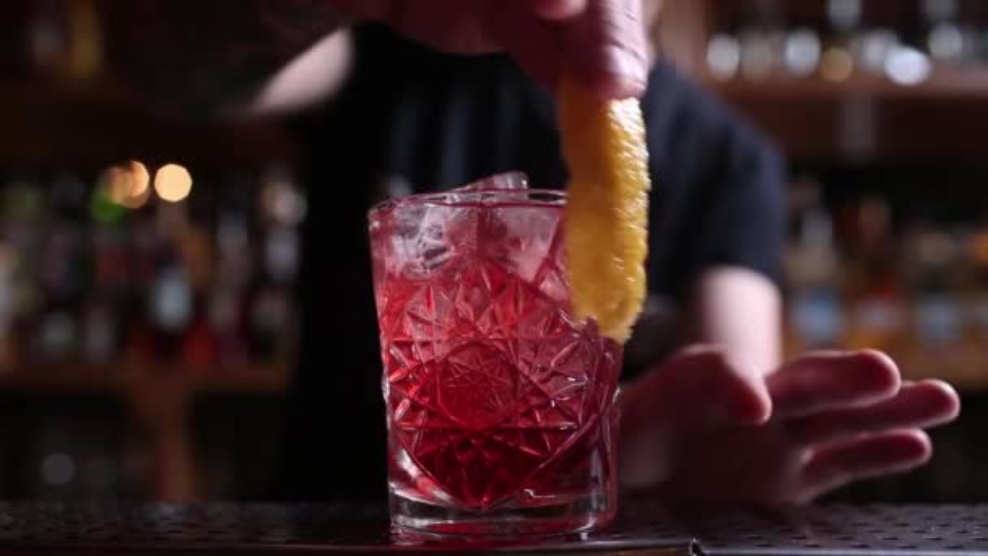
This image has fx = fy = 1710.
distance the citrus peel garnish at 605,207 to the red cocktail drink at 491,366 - 0.073 metres
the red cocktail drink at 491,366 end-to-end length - 0.121 metres
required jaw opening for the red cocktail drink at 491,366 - 0.083 metres
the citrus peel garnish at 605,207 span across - 0.027 metres
